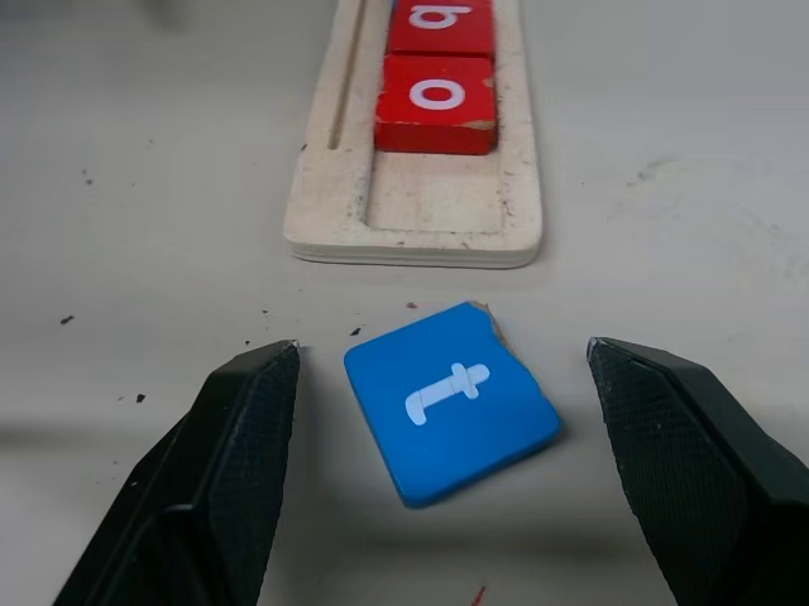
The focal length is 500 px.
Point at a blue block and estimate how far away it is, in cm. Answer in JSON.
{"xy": [453, 407], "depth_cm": 9.1}
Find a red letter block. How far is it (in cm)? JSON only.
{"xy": [436, 107], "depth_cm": 13.0}
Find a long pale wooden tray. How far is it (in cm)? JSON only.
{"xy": [367, 205], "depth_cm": 12.5}
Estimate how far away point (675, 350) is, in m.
0.100
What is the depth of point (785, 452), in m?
0.063
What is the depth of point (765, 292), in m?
0.107
